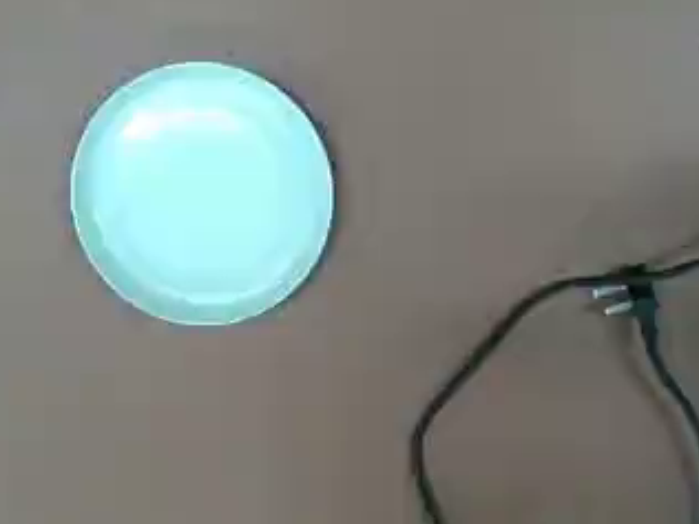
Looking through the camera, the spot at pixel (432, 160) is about 56.6 cm away.
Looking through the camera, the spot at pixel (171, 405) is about 59.1 cm away.
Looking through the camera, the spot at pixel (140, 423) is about 59.2 cm away.
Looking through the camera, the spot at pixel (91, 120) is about 55.2 cm away.
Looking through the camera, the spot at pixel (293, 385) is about 58.9 cm away.
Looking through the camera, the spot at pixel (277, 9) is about 55.1 cm away.
